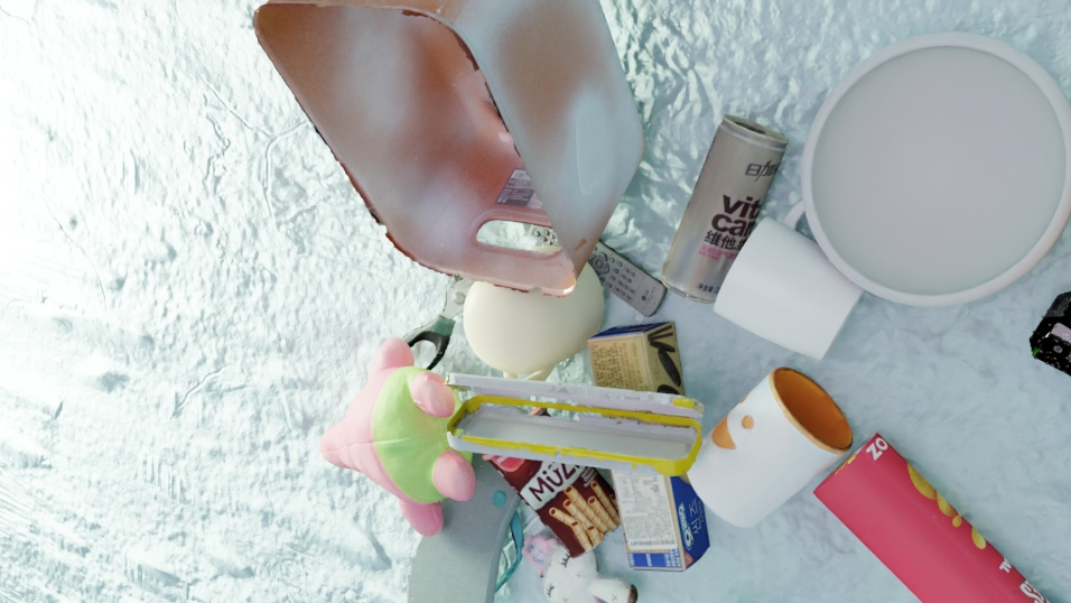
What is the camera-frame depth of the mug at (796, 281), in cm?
76.3
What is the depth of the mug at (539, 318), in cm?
86.4
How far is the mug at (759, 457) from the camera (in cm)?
80.1
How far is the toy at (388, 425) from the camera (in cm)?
96.9
